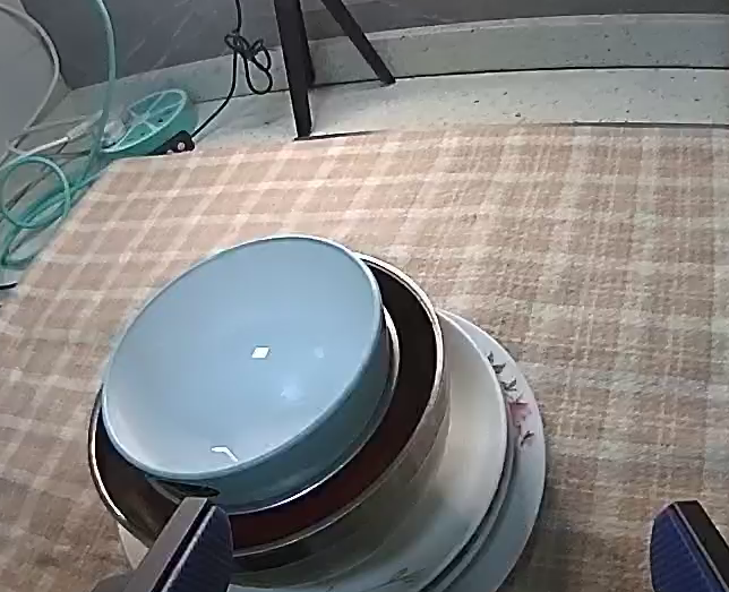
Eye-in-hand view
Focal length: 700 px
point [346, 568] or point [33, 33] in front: point [346, 568]
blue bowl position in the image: [243, 366]
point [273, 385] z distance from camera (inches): 9.4
